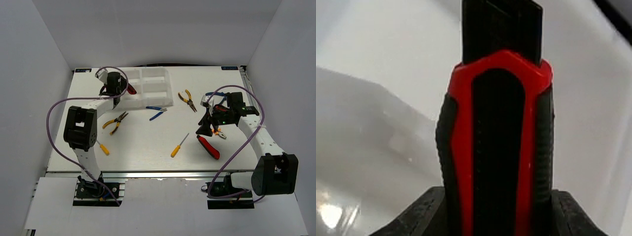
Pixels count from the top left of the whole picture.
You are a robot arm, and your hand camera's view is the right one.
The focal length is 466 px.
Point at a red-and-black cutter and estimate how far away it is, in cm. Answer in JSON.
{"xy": [499, 132], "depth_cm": 12.4}
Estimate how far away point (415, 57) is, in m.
0.266
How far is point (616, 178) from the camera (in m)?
0.250
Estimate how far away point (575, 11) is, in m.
0.249
